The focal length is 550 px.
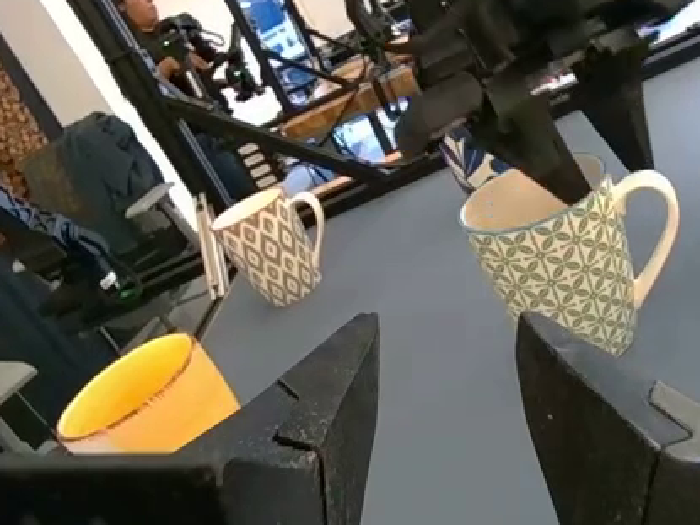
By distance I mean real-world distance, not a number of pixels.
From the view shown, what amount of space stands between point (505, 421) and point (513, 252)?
10.2cm

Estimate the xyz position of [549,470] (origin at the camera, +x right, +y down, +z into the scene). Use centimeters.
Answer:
(3.3, 3.4, 8.7)

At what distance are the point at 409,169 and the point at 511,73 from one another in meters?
0.484

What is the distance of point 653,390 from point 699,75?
0.665m

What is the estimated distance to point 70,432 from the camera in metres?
0.315

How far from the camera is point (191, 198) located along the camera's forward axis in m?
0.829

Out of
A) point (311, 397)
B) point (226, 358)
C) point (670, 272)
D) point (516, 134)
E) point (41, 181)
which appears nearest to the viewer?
point (311, 397)

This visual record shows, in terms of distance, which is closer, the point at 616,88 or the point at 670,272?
the point at 616,88

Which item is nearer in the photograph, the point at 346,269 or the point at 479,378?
the point at 479,378

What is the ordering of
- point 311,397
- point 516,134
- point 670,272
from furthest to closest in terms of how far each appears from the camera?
point 670,272, point 516,134, point 311,397

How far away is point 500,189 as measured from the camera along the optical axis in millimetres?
319

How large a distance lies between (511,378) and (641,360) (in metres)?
0.076

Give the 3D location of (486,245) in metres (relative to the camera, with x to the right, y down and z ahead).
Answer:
(0.071, -0.009, 0.276)

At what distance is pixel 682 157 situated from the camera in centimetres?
44.7

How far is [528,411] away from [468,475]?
0.213 metres

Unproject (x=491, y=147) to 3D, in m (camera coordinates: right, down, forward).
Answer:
(0.079, -0.063, 0.295)

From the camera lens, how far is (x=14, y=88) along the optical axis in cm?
359.9

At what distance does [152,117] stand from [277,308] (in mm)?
386

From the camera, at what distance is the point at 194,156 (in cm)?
82.2

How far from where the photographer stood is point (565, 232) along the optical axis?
25.7 cm

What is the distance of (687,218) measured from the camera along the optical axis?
373 mm

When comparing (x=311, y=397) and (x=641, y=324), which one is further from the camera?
(x=641, y=324)

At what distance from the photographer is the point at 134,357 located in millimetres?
370
